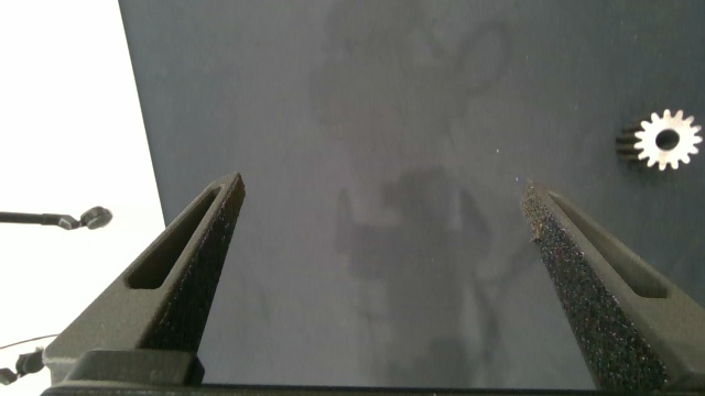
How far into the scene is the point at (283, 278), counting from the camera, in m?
That's 0.342 m.
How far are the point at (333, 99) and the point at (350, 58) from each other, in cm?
Roughly 3.8 cm in a straight line.
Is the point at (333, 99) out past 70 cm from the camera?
No.
